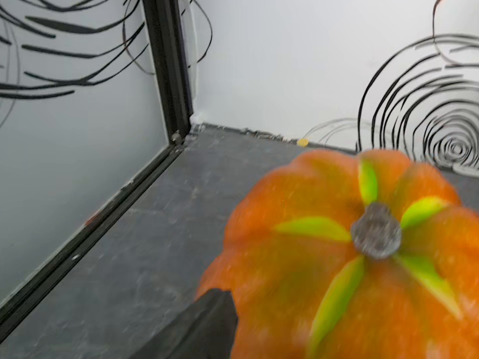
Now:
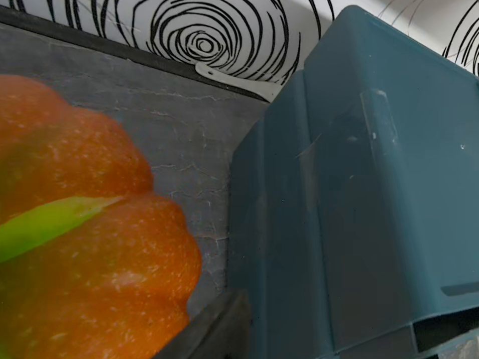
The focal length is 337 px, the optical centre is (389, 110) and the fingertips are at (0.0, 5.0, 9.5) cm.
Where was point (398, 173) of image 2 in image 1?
out of view
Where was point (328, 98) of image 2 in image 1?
out of view
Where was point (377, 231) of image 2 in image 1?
out of view
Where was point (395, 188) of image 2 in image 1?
out of view
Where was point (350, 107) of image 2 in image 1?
out of view
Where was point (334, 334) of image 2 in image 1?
out of view
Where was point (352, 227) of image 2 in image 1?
out of view
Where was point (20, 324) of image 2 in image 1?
[432, 251]
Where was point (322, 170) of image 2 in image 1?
out of view
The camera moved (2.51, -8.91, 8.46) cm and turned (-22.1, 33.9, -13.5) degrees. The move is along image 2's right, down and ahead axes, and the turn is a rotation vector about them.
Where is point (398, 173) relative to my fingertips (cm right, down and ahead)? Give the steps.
Same point in image 1: out of view, so can't triangulate
Depth ≈ 18.1 cm
Right of the camera ≈ 0.5 cm
Down from the camera ≈ 3.2 cm
From the fingertips = (right, down, depth) - fingertips = (0.5, 3.2, 18.1) - (0.0, 5.0, 9.5) = (0.5, -1.8, 8.6) cm
Between the fingers? no
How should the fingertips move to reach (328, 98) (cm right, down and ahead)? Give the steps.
Same point in image 1: out of view, so can't triangulate
Depth ≈ 23.9 cm
Right of the camera = (x - centre x) · depth / focal length = (328 - 389) · 23.9 / 337 = -4.3 cm
Down from the camera = (y - centre y) · depth / focal length = (98 - 110) · 23.9 / 337 = -0.9 cm
From the fingertips = (right, down, depth) - fingertips = (-4.3, -0.9, 23.9) - (0.0, 5.0, 9.5) = (-4.3, -5.9, 14.4) cm
Between the fingers? no
